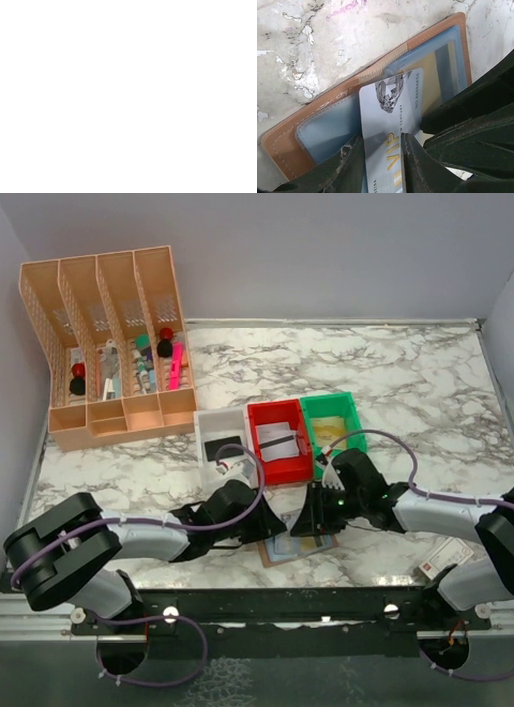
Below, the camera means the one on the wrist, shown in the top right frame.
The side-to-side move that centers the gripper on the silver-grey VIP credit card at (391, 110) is 0.004 m right.
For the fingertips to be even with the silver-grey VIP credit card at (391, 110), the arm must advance 0.021 m.
